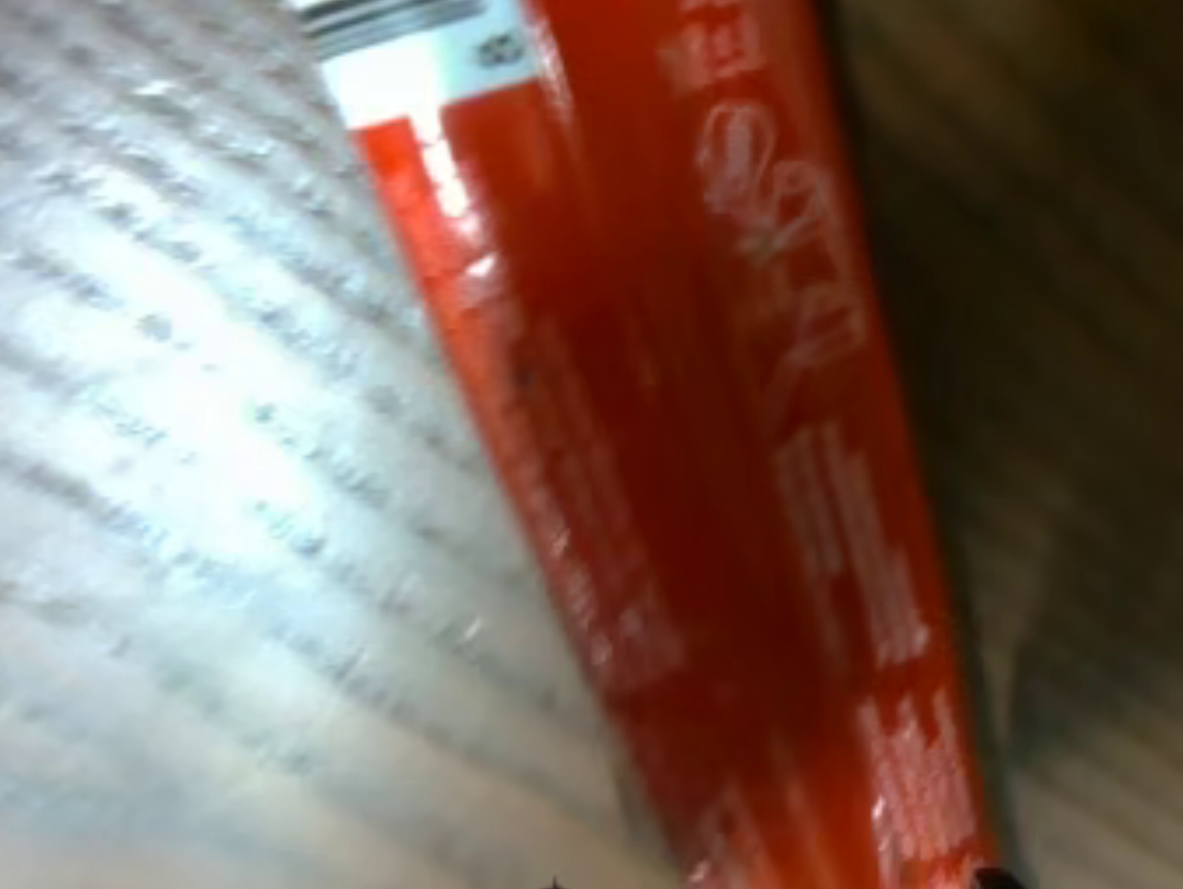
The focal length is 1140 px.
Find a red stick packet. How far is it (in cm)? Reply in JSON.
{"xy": [575, 82], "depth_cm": 7.1}
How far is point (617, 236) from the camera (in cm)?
7.5
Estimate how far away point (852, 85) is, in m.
0.077
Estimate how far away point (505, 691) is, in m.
0.100
